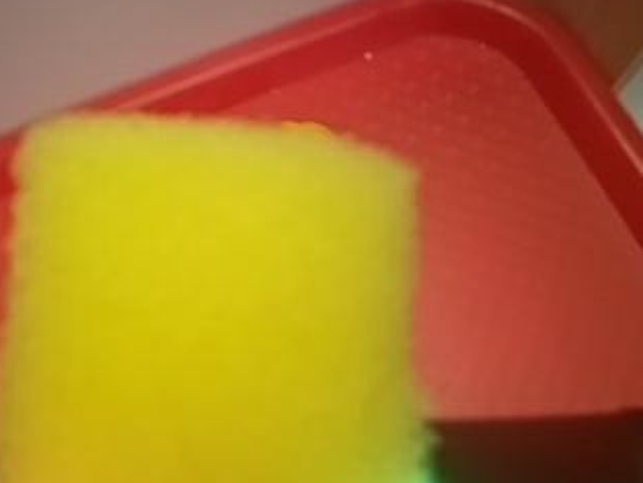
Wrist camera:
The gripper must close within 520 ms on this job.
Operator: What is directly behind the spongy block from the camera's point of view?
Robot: A red tray
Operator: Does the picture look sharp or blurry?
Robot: Blurry
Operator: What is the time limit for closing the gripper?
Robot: 520 ms
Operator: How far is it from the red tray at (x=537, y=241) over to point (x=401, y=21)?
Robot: It's about 10.4 cm.
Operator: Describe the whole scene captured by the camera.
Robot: A fuzzy yellow sponge-like block fills much of the left side of the view, close to the camera. Behind it is a red tray with a raised rim and a textured surface. A dark shape with a green glow beside it is at the bottom, and the background is a plain greyish surface with a brownish area in the top right corner.
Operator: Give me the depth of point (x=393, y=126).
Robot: It's roughly 27.8 cm from the lens.
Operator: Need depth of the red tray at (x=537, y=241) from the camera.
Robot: About 26.4 cm.
